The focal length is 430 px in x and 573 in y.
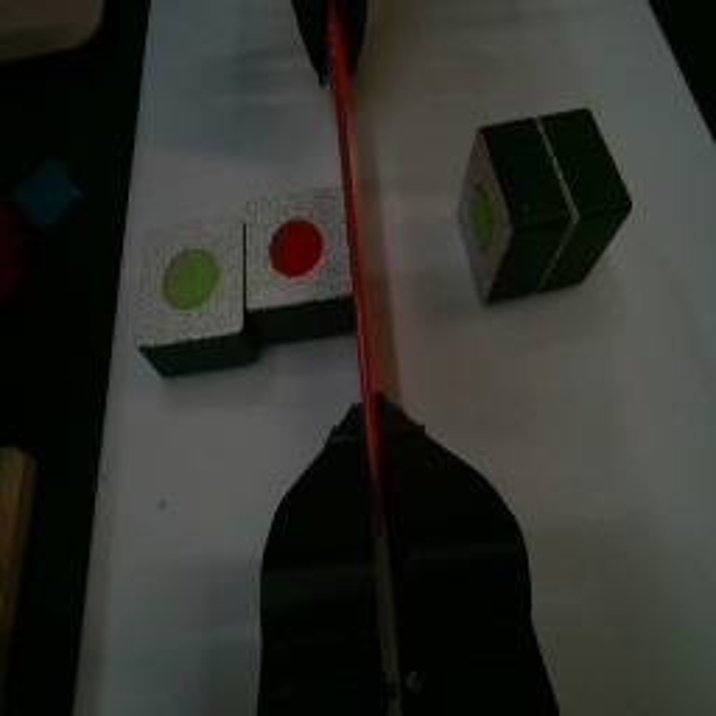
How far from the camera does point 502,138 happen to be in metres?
0.14

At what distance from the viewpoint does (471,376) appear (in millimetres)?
151

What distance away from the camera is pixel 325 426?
14.7 cm

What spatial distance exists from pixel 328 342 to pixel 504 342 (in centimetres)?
6.3

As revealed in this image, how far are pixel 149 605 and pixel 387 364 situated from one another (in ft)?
0.31

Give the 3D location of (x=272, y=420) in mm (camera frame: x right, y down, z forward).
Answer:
(-30, 16, 148)

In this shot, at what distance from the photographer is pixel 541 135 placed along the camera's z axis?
5.35 inches

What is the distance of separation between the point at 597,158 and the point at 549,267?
1.11 inches

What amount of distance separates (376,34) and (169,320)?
0.15m

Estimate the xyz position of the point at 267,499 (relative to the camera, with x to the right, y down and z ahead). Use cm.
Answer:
(-3.0, 3.4, 13.9)

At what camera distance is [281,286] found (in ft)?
0.46

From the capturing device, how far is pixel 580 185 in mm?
130

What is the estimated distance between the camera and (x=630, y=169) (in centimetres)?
18.1

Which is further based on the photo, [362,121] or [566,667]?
[362,121]

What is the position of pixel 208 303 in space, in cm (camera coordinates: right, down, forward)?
(-4.9, -1.4, 14.0)

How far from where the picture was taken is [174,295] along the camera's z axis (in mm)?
142

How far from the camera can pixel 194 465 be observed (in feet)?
0.47

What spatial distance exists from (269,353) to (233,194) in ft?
0.19

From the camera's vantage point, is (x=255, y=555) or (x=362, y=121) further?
(x=362, y=121)

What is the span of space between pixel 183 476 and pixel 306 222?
0.08 metres
